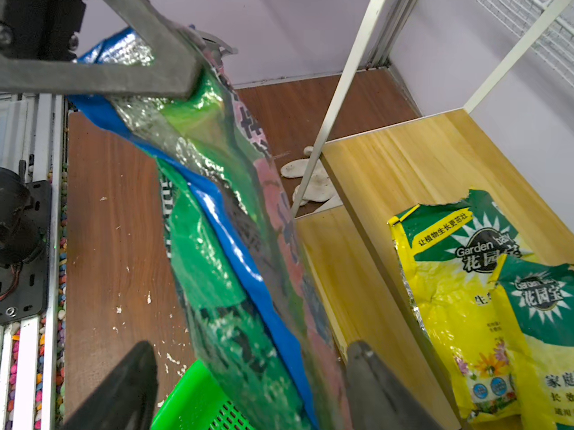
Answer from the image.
The glossy green-and-pink fertilizer bag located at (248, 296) — depth? -> 3.6 inches
How much should the hand move in the plane at right angles to the fingers to point right at the glossy green-and-pink fertilizer bag? -> 0.0 inches to the left; 0.8 inches up
